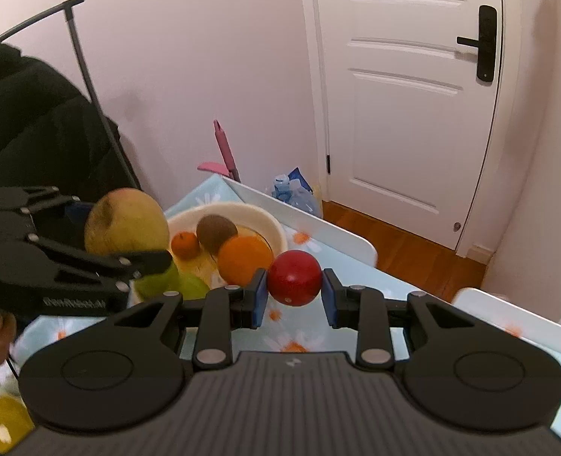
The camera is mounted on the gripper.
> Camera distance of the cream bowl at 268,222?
I'd say 0.358 m.
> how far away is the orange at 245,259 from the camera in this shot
Depth: 0.289 m.
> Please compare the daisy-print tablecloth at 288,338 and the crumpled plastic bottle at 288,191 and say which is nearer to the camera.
That's the daisy-print tablecloth.
